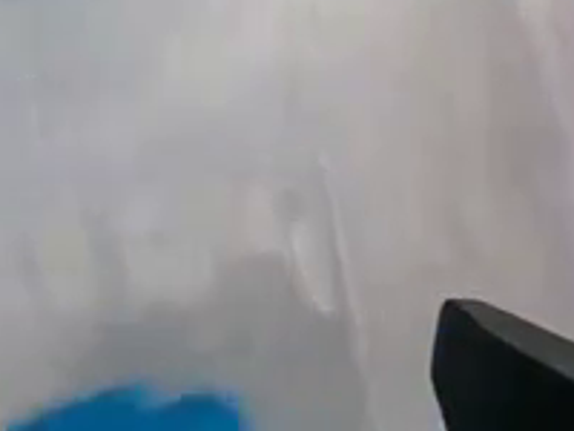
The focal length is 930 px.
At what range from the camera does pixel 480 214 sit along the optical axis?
27.3 cm

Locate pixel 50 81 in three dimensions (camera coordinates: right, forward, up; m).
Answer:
(-0.071, 0.272, 0.040)

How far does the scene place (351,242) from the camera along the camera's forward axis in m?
0.271

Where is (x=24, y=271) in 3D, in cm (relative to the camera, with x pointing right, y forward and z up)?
(-7.7, 26.7, -1.7)

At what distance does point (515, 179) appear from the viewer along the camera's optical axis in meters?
0.274

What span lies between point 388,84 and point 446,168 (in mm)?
28

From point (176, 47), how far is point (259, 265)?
0.224 feet

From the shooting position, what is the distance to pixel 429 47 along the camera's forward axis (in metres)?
0.276

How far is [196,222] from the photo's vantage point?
0.270 metres

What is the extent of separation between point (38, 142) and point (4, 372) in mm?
69

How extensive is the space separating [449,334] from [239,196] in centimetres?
15.5

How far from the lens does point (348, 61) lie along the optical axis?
27.5cm

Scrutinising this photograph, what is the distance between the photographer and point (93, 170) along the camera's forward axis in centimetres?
27.0

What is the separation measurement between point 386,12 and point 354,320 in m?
0.088

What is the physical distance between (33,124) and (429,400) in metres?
0.136

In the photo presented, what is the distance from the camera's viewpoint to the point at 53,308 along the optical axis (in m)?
0.266

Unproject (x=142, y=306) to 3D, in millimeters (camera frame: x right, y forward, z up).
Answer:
(-42, 267, -26)

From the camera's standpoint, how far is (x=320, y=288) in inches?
10.61
